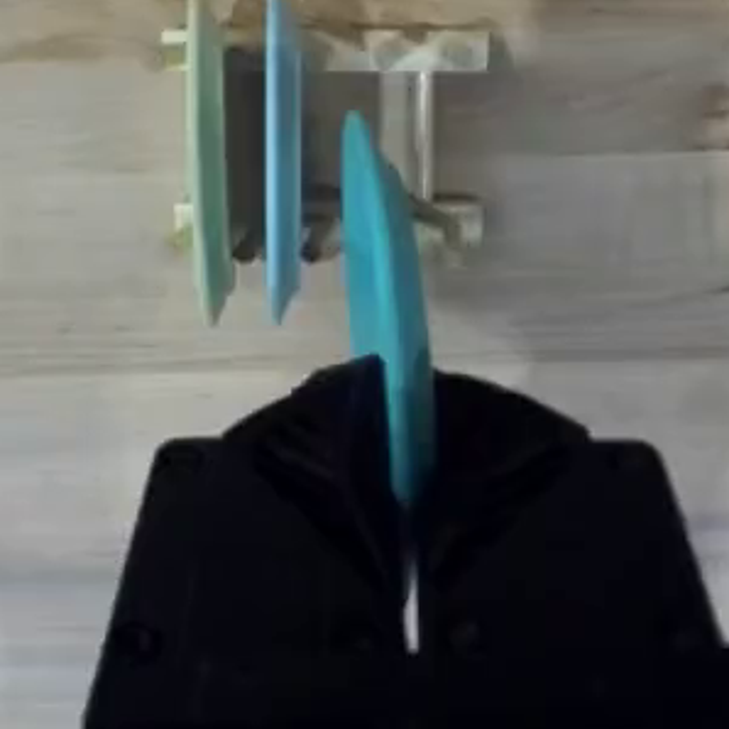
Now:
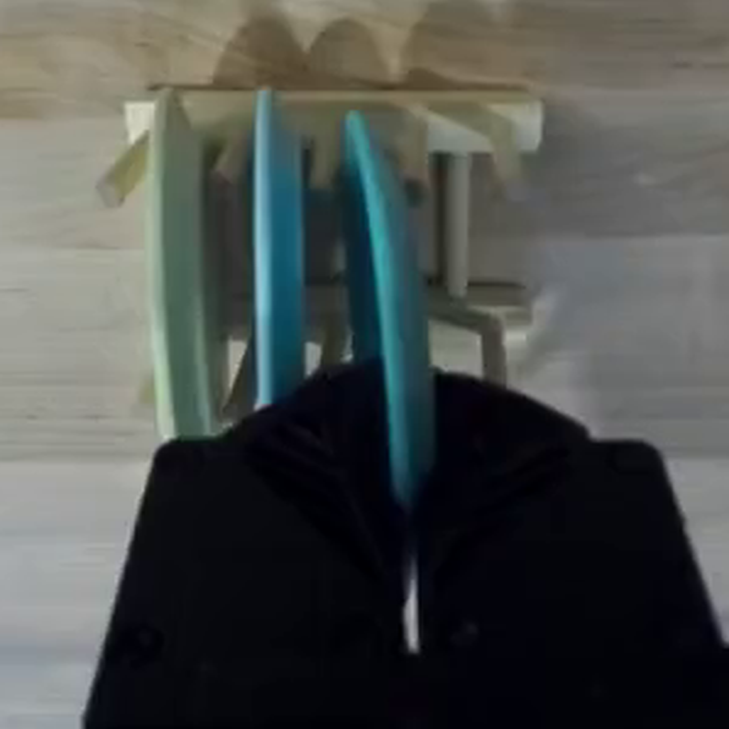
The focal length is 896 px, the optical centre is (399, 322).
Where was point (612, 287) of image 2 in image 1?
[555, 200]
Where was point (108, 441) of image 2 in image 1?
[133, 353]
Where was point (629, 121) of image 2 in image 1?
[561, 57]
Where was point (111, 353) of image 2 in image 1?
[137, 267]
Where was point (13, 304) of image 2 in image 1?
[57, 223]
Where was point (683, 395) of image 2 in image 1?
[619, 298]
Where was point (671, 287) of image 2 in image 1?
[603, 199]
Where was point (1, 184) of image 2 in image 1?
[56, 116]
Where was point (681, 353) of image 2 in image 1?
[615, 259]
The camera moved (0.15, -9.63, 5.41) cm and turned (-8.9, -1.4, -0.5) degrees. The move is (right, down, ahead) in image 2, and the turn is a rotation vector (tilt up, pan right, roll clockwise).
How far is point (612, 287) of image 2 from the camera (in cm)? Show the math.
In image 1: (555, 200)
Lens distortion: small
With the camera's turn undone = (555, 200) rotated by (8.9, 1.4, 0.5) degrees = (585, 55)
Shift in y = 55 - 287 = -232 px
Pixels from centre = 55 - 322 = -267 px
Depth = (focal length * move down - pixels from centre * move ahead) / shift = (896 * (-9.63) - (-267) * 5.41) / (-232) = (-8628.48 - (-1444.47)) / (-232) = -7184.01 / (-232) = 31.0 cm
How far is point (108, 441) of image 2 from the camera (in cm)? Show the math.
In image 1: (133, 353)
Lens distortion: small
With the camera's turn undone = (133, 353) rotated by (8.9, 1.4, 0.5) degrees = (155, 211)
Shift in y = 211 - 441 = -230 px
Pixels from centre = 211 - 322 = -111 px
Depth = (focal length * move down - pixels from centre * move ahead) / shift = (896 * (-9.63) - (-111) * 5.41) / (-230) = (-8628.48 - (-600.51)) / (-230) = -8027.97 / (-230) = 34.9 cm
